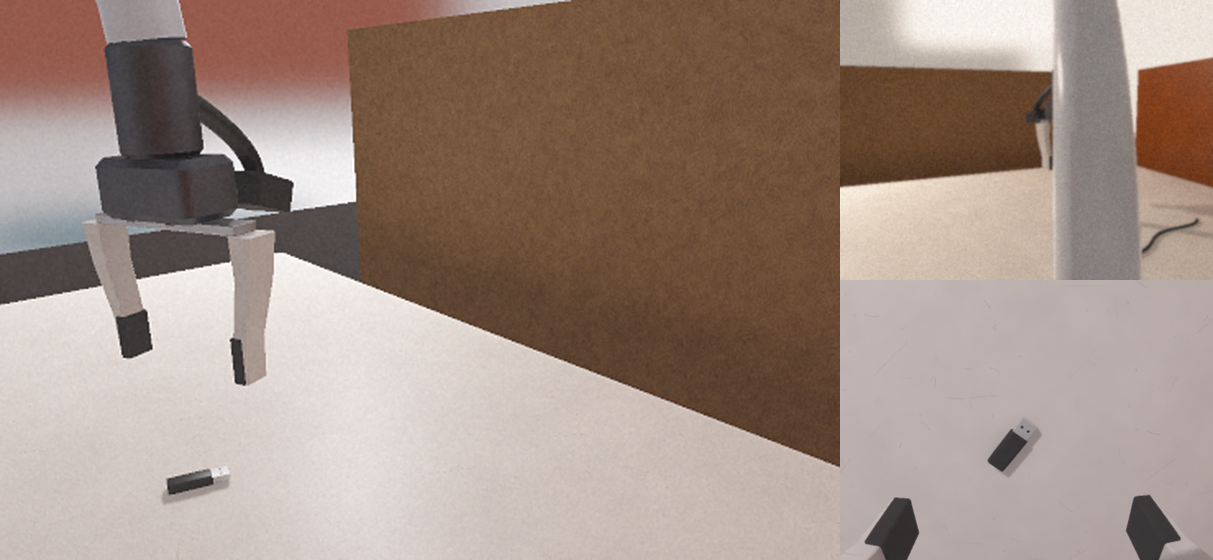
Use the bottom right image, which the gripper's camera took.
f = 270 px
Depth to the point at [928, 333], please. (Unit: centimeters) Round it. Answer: around 17 cm
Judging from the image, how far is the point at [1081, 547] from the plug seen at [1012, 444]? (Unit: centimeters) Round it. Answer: around 13 cm
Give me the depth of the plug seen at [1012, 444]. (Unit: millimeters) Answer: around 185 mm
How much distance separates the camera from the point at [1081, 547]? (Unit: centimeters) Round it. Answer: around 23 cm
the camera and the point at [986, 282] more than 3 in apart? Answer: yes
